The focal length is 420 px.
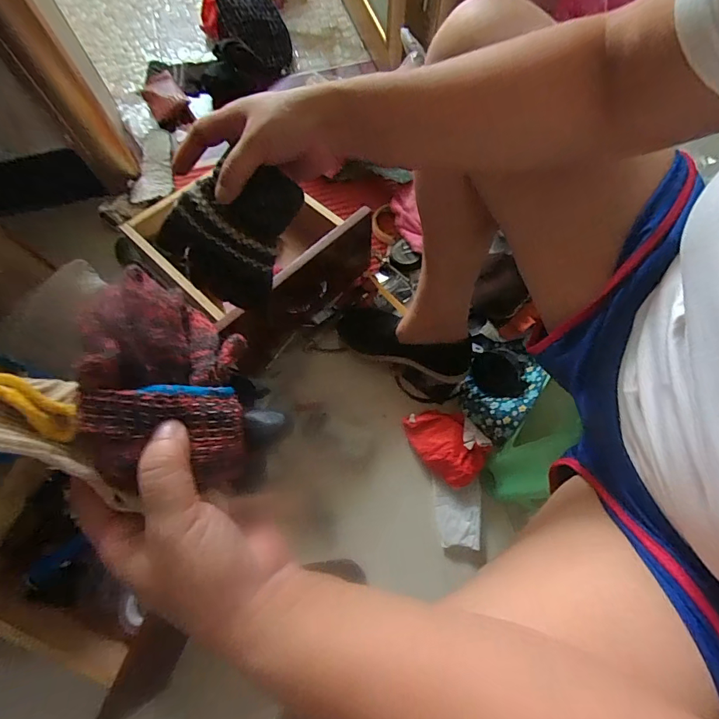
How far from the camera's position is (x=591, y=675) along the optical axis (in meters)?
0.197

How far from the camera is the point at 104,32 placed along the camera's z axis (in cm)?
111.2

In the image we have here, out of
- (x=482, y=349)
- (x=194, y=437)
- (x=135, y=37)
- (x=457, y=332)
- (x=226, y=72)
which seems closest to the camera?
(x=194, y=437)

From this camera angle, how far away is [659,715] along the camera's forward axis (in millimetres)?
185

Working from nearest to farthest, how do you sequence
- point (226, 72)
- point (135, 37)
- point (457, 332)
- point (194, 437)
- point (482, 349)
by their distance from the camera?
point (194, 437) < point (457, 332) < point (482, 349) < point (226, 72) < point (135, 37)

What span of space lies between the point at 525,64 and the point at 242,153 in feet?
0.682

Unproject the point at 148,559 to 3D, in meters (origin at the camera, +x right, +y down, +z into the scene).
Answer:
(-0.093, 0.088, 0.186)

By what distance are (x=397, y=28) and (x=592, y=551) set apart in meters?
0.932

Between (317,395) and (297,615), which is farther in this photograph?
(317,395)

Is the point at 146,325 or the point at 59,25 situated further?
the point at 59,25

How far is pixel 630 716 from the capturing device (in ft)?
0.597

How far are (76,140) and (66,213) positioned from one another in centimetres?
15.8

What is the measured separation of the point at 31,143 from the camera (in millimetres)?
739

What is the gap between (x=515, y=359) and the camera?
0.696m

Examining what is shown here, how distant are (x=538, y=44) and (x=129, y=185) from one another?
0.827m

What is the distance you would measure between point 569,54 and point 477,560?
61.4cm

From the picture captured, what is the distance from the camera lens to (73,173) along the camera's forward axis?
81.1 centimetres

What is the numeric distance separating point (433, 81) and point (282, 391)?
1.712ft

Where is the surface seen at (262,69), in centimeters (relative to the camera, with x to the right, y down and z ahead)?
(-23.1, -68.9, 100.2)

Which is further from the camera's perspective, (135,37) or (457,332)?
(135,37)

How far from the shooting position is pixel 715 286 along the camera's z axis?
0.185m

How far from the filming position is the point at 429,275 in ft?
1.850

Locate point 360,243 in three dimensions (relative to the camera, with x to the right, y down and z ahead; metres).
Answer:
(0.002, -0.231, 0.844)
